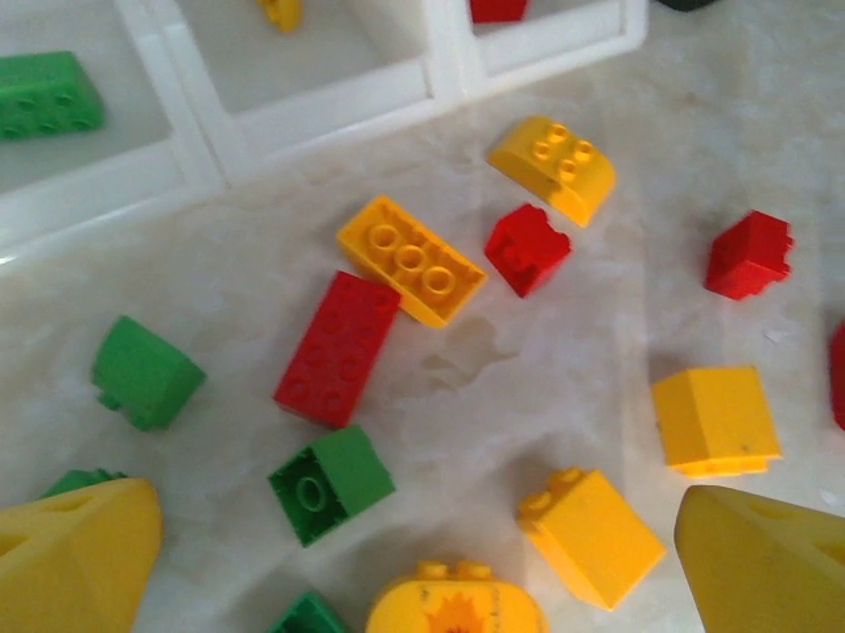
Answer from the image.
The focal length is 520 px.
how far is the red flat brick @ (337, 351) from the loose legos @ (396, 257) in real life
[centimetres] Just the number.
5.1
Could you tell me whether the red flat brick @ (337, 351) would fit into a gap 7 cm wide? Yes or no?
Yes.
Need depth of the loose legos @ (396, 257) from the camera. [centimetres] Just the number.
23.5
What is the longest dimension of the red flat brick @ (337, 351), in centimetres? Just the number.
6.4
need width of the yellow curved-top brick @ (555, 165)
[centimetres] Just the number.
3.5
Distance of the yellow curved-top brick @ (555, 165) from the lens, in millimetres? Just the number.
263
